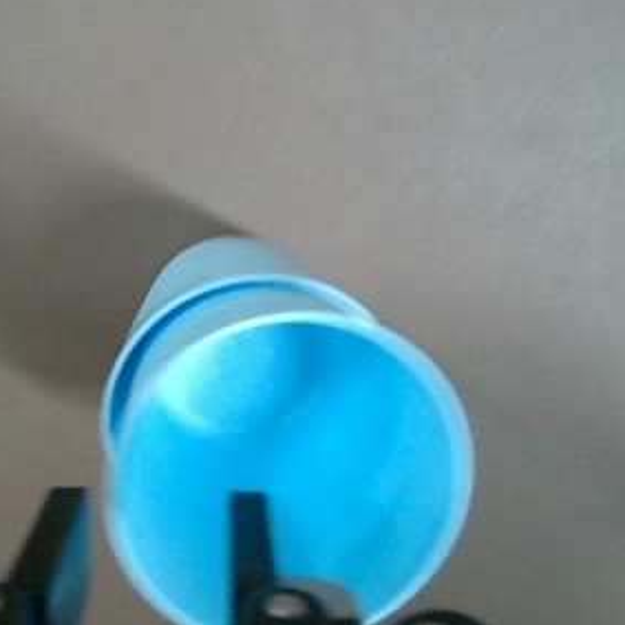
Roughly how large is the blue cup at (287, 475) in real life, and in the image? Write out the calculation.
Physical size ≈ 9.1 cm
Edge pixels: (114, 364), (435, 571)
Size in pixels = sqrt((435 - 114)^2 + (571 - 364)^2) = 382 px
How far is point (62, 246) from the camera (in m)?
0.279
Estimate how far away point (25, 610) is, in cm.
11.9
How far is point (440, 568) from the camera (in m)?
0.317
